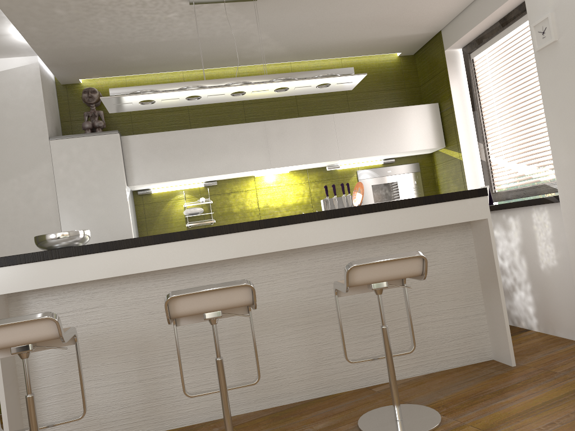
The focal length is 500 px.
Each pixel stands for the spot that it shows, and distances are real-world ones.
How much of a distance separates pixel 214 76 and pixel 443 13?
6.94 ft

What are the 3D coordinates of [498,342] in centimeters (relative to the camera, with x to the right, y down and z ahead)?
(137, 82, 323)

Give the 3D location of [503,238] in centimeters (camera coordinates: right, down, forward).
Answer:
(178, 19, 410)

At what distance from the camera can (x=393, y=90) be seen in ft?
16.6

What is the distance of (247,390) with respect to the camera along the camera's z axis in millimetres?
3009

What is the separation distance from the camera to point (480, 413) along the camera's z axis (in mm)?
2483

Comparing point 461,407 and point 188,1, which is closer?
point 461,407

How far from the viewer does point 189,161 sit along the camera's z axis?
14.1 feet

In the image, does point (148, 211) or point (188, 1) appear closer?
point (188, 1)

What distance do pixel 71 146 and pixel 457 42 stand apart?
3406mm

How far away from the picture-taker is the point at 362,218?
2999 mm

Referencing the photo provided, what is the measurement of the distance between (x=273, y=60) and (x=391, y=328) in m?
2.76

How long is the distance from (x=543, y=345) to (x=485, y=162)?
1695 millimetres

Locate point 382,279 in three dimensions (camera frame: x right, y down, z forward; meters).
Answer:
(0.46, 0.31, 2.40)

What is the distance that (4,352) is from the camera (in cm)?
237

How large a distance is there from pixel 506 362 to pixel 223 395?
188 centimetres

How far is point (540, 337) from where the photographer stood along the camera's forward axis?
3.67 meters

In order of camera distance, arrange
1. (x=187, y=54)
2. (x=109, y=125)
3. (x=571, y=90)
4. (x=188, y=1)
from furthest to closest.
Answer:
1. (x=109, y=125)
2. (x=187, y=54)
3. (x=188, y=1)
4. (x=571, y=90)

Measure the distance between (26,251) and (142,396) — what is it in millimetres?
1738

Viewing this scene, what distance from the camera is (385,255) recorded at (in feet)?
10.6

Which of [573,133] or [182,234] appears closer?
[182,234]

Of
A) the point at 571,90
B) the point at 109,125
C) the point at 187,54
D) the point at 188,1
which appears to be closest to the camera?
the point at 571,90

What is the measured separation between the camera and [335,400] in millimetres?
2976
